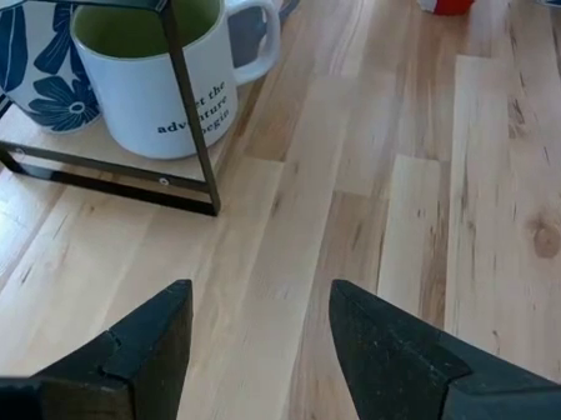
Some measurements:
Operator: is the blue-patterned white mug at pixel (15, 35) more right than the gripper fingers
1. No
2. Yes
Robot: 1.
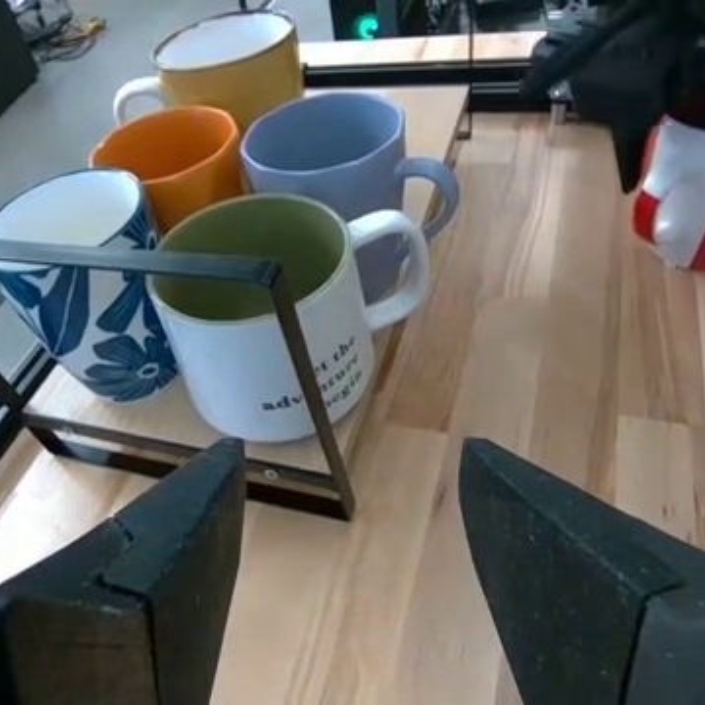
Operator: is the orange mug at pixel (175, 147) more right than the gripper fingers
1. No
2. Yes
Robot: 1.
